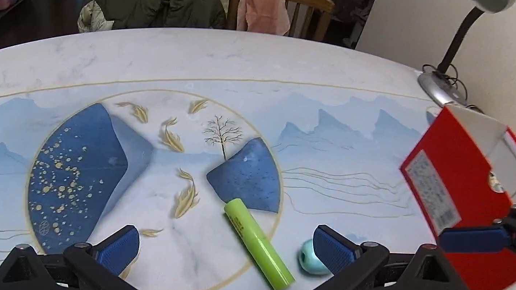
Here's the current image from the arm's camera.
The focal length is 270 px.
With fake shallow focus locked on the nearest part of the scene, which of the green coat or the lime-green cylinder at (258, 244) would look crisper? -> the lime-green cylinder
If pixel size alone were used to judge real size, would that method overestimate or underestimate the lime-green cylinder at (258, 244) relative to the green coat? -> overestimate
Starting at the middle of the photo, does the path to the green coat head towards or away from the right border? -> away from
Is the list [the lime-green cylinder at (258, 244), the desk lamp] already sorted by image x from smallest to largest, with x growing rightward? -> yes
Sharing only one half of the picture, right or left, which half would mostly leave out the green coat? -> right
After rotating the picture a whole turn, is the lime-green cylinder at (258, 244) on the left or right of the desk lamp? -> left
